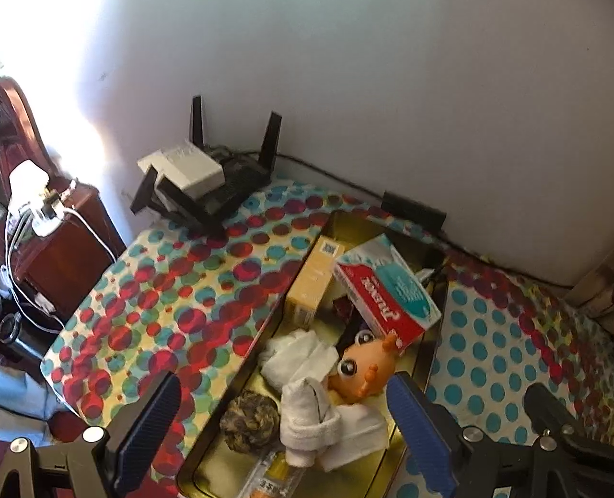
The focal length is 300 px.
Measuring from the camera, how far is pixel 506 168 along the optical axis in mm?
312

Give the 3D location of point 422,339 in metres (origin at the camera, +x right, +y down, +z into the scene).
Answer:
(0.131, 0.097, 0.301)

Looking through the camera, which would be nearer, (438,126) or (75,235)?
(438,126)

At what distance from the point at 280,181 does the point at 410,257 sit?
9.27 inches

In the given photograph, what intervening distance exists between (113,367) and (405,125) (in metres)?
0.455

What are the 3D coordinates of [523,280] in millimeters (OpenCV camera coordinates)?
(343, 36, 372)

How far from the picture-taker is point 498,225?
369 millimetres

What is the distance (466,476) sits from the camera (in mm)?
49

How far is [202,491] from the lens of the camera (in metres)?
0.182

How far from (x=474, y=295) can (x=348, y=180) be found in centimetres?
24.9

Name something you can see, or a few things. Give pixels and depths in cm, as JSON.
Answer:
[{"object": "small bottle", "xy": [271, 484], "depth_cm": 18.1}, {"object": "dark yarn ball", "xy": [252, 419], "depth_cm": 19.0}, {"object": "tan box", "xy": [312, 280], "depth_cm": 27.8}, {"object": "black router", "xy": [243, 180], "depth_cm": 41.1}]

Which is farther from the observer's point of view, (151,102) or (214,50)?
(151,102)

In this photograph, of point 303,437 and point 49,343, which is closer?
point 303,437

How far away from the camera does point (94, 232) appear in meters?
0.784

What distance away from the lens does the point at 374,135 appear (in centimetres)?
37.4

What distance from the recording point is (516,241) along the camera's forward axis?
36.6 centimetres

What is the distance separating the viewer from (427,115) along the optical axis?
12.66 inches

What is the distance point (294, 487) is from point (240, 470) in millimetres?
51
